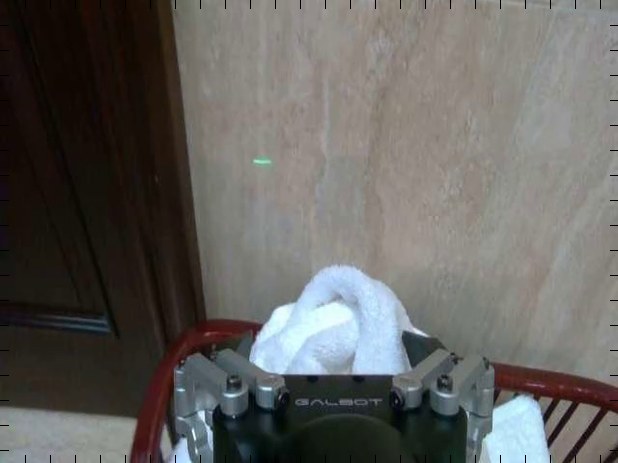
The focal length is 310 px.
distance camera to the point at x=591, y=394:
0.274 m
